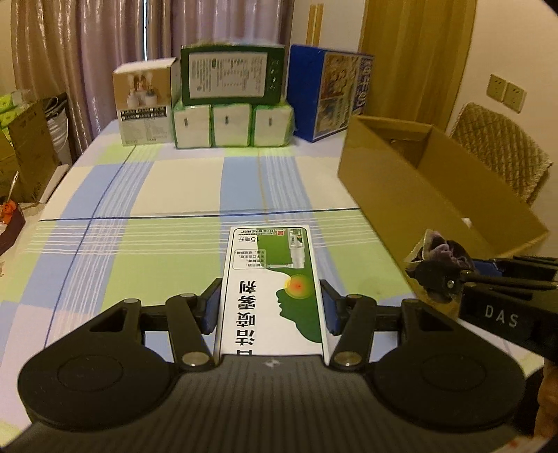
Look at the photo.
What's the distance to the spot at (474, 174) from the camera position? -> 37.0 cm.
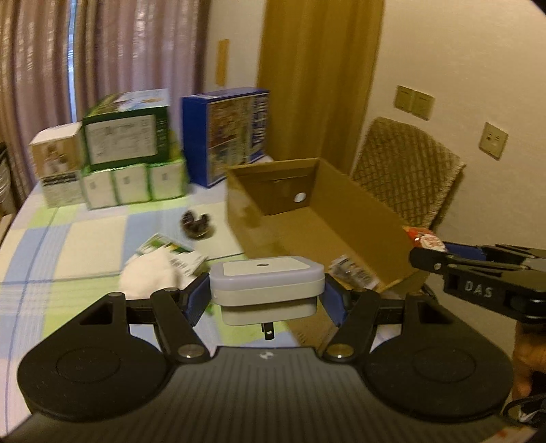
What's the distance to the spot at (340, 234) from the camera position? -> 53.4 cm.
